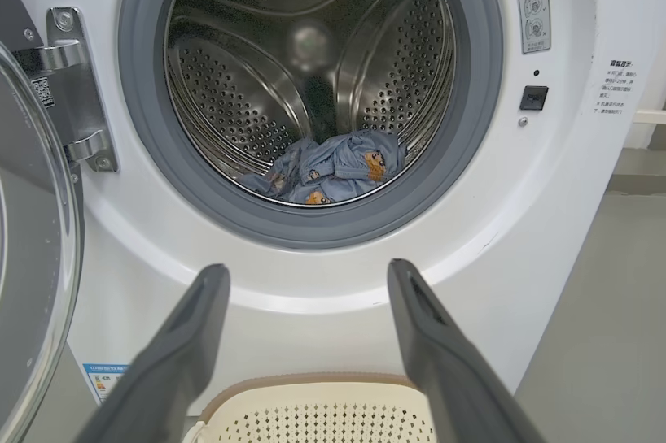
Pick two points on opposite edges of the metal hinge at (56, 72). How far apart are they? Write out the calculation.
True size ≈ 10.8 cm
Edge pixels: (44, 23), (79, 160)
Size in the image = √((79 − 44)² + (160 − 23)²) = 141 px
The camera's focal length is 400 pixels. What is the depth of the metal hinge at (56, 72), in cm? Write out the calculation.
Depth = focal length × true size ÷ size in the image = 400 × 10.8 ÷ 141 = 30.6 cm
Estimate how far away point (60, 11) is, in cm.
29.5
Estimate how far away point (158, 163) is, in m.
0.364
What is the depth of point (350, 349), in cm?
47.3
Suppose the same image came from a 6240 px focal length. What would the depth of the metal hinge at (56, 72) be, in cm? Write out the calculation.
Depth = focal length × true size ÷ size in the image = 6240 × 10.8 ÷ 141 = 478.0 cm
